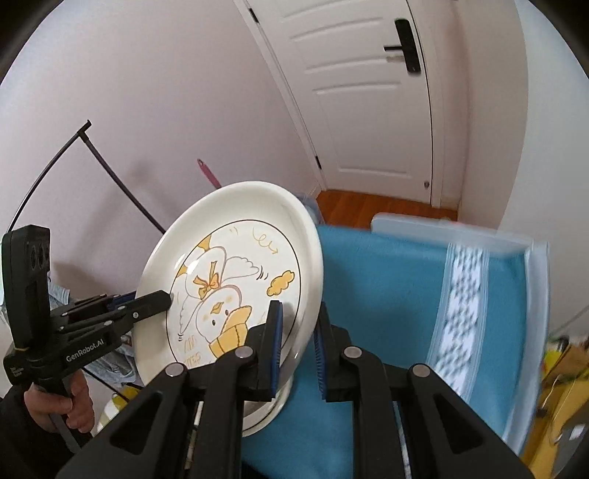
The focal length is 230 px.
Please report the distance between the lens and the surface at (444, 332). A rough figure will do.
about 20 centimetres

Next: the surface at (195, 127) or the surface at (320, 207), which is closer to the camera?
the surface at (195, 127)

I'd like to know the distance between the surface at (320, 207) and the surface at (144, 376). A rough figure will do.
about 135 centimetres

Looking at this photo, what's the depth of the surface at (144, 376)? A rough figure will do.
about 13 centimetres

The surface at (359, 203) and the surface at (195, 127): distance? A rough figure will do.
about 100 centimetres

